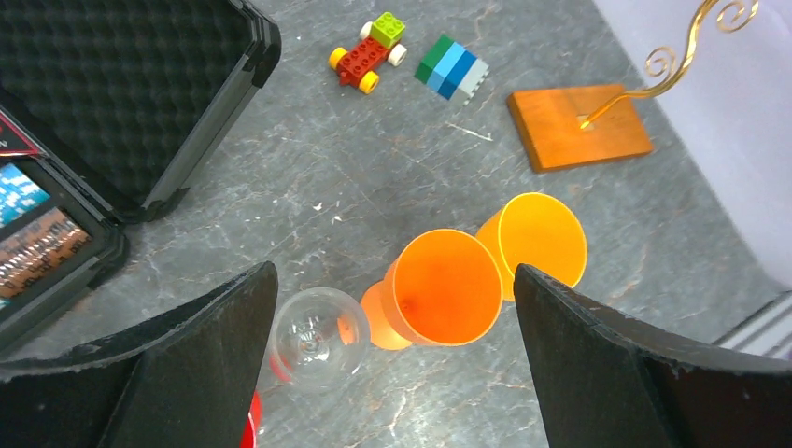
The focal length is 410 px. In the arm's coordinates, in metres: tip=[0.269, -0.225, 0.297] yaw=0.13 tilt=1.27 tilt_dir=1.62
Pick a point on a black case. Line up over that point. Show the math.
Black case: at (133, 75)
Going straight down, the gripper lands at: (353, 319)
Gap right in the picture ≈ -0.184 m
Gap up in the picture ≈ 0.206 m
Picture right, in the arm's axes = (cos(yaw), sin(yaw)) = (cos(0.13), sin(0.13)) = (0.992, 0.130)
Picture up, in the arm's axes = (-sin(yaw), cos(yaw)) = (-0.130, 0.992)
Move = gap right · picture right + gap up · picture up = -0.184 · (0.992, 0.130) + 0.206 · (-0.130, 0.992) = (-0.209, 0.180) m
Goal = tip + move = (0.269, -0.225) + (-0.209, 0.180) = (0.060, -0.045) m
Distance to move = √((-0.209)² + 0.180²) = 0.276 m
Lined up already (within 0.02 m)? 0.276 ≥ 0.02, so no
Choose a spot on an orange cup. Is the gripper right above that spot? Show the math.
Orange cup: at (432, 305)
Going straight down, the gripper lands at: (353, 319)
Gap right in the picture ≈ 0.088 m
Gap up in the picture ≈ 0.030 m
Picture right, in the arm's axes = (cos(yaw), sin(yaw)) = (cos(0.13), sin(0.13)) = (0.992, 0.130)
Picture up, in the arm's axes = (-sin(yaw), cos(yaw)) = (-0.130, 0.992)
Move = gap right · picture right + gap up · picture up = 0.088 · (0.992, 0.130) + 0.030 · (-0.130, 0.992) = (0.083, 0.041) m
Goal = tip + move = (0.269, -0.225) + (0.083, 0.041) = (0.352, -0.184) m
Distance to move = √(0.083² + 0.041²) = 0.093 m
Lined up (within 0.02 m)? 0.093 ≥ 0.02, so no
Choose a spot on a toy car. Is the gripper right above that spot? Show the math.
Toy car: at (380, 47)
Going straight down, the gripper lands at: (353, 319)
Gap right in the picture ≈ 0.041 m
Gap up in the picture ≈ 0.361 m
Picture right, in the arm's axes = (cos(yaw), sin(yaw)) = (cos(0.13), sin(0.13)) = (0.992, 0.130)
Picture up, in the arm's axes = (-sin(yaw), cos(yaw)) = (-0.130, 0.992)
Move = gap right · picture right + gap up · picture up = 0.041 · (0.992, 0.130) + 0.361 · (-0.130, 0.992) = (-0.006, 0.363) m
Goal = tip + move = (0.269, -0.225) + (-0.006, 0.363) = (0.263, 0.138) m
Distance to move = √((-0.006)² + 0.363²) = 0.363 m
Lined up (within 0.02 m)? 0.363 ≥ 0.02, so no
